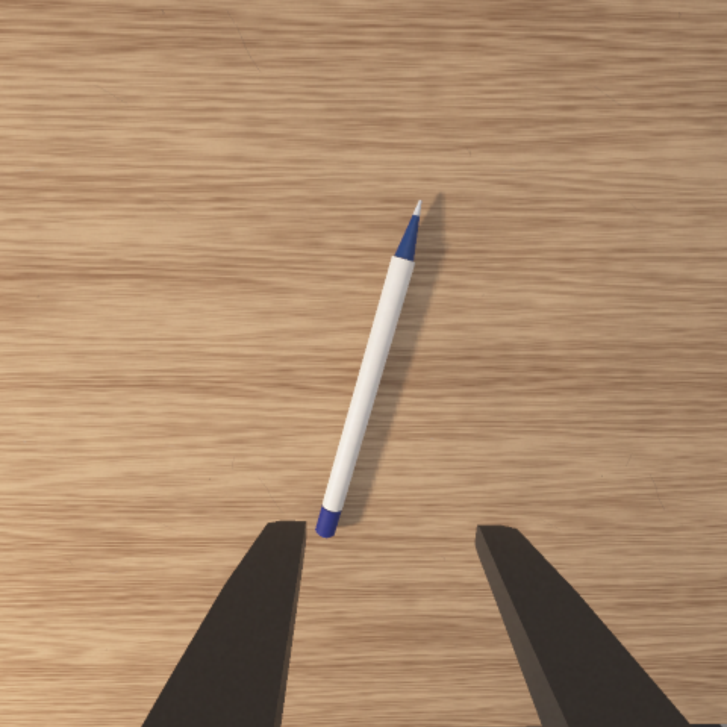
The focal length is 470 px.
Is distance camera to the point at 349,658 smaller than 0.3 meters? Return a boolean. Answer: true
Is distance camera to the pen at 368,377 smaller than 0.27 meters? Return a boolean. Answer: true
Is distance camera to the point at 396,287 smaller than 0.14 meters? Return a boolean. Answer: false
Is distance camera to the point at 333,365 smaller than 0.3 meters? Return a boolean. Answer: true
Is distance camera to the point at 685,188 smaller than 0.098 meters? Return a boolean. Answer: false
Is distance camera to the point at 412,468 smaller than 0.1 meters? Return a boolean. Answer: false
